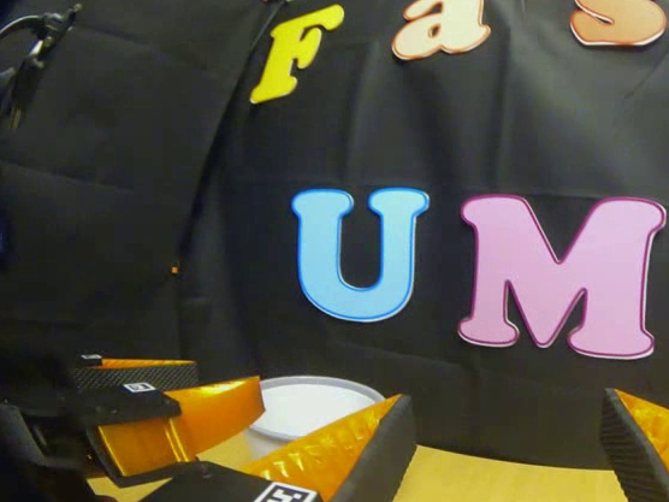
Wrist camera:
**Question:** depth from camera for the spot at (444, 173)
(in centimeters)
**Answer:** 46.4 cm

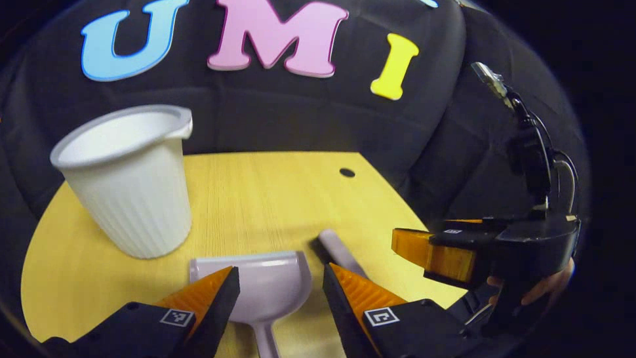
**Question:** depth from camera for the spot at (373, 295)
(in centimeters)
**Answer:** 9.0 cm

